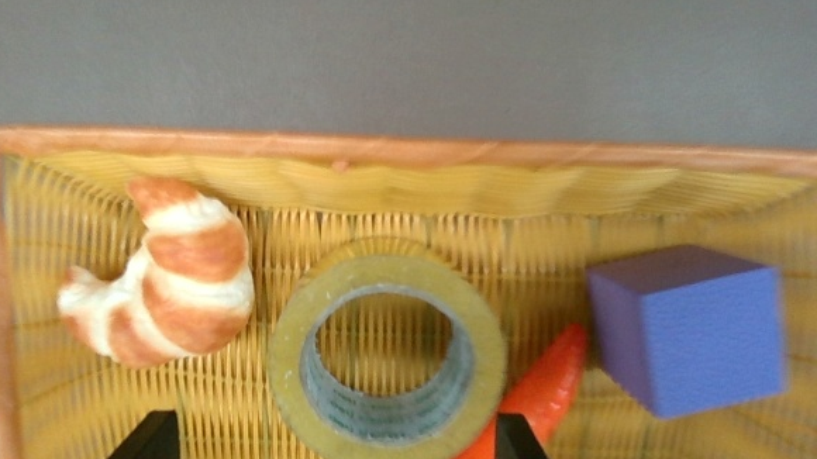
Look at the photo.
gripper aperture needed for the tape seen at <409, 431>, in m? 0.112
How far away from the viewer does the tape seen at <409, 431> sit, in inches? 10.8
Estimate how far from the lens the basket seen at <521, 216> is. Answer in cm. 29.5
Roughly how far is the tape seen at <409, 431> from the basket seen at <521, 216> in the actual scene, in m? 0.128
